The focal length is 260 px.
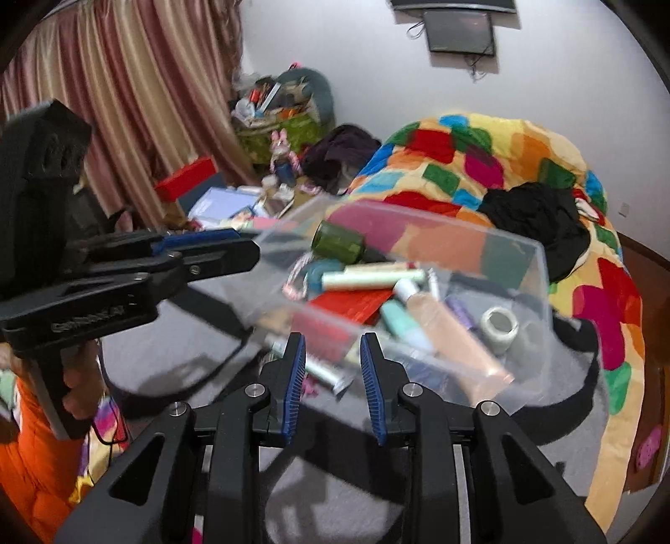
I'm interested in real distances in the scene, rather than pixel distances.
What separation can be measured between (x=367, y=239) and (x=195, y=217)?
79.5cm

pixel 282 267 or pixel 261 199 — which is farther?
pixel 261 199

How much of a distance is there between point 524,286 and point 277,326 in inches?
9.30

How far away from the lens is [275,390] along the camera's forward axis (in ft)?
0.26

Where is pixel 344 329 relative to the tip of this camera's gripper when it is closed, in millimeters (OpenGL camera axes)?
(8, 6, -21)

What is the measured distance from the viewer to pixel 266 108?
5.015ft

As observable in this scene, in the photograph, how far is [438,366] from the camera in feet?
0.40

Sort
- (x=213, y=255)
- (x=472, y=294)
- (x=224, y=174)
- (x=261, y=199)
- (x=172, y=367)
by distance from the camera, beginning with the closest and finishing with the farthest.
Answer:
(x=213, y=255) < (x=172, y=367) < (x=472, y=294) < (x=261, y=199) < (x=224, y=174)

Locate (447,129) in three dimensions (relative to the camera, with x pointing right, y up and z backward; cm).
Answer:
(37.2, 46.5, -65.4)

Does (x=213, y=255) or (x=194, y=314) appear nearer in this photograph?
(x=213, y=255)

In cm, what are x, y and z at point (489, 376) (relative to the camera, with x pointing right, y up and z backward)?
(8.3, -5.2, -10.9)

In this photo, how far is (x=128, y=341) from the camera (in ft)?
0.82

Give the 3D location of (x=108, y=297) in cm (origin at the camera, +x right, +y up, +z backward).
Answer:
(-7.5, -0.7, -6.3)

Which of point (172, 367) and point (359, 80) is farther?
point (359, 80)

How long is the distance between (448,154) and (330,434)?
0.76 meters

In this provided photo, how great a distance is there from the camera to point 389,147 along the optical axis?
0.74m

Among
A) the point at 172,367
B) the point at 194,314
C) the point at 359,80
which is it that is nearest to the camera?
the point at 172,367

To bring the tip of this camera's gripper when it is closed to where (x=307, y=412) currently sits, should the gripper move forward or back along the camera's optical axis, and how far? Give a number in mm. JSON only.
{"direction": "forward", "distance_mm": 50}

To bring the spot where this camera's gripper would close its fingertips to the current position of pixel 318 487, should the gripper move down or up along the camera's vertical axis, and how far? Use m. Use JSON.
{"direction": "down", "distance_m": 0.104}

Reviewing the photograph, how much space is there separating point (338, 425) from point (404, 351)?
3.33 inches

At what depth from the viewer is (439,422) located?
0.201ft

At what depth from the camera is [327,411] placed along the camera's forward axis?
0.18 meters

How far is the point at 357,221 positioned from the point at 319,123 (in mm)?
1657

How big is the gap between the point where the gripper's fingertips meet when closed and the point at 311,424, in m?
0.09

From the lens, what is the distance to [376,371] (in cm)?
8.9

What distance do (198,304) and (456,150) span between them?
75.6 centimetres

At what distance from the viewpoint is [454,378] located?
0.12 meters
